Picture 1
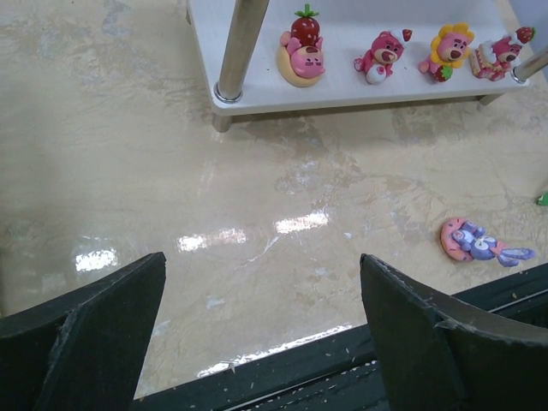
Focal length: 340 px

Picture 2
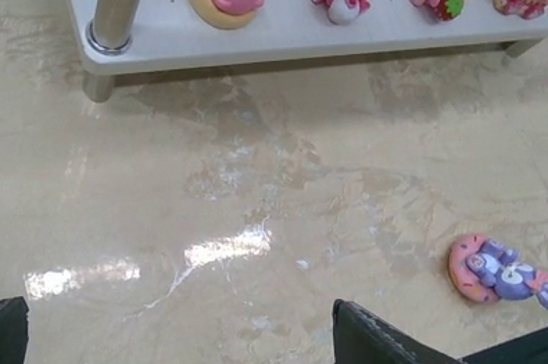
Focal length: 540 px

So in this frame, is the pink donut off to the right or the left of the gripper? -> right
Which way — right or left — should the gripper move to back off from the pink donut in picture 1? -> left
